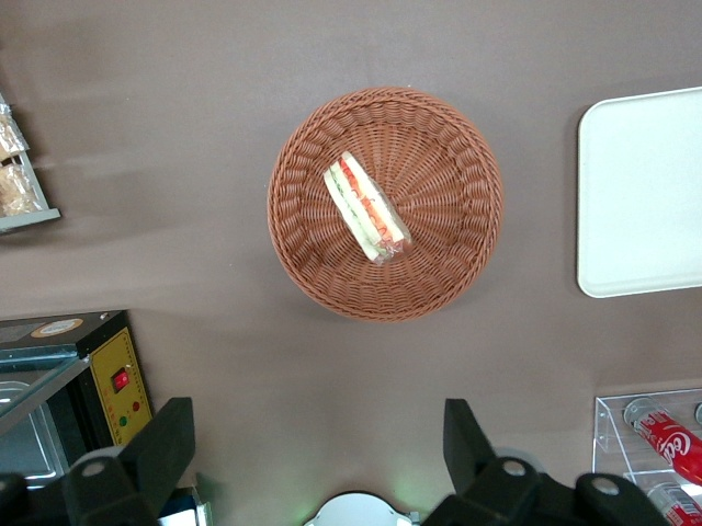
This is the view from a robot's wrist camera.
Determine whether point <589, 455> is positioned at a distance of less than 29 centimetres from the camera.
Nope.

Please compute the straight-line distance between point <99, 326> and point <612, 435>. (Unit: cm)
They're about 78.1 centimetres apart.

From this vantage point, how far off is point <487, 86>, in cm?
I'd say 53.8 centimetres.

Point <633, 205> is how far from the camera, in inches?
Roughly 22.5 inches from the viewpoint.

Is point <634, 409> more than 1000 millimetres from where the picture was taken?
Nope.

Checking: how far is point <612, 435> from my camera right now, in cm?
Roughly 66.7 centimetres.

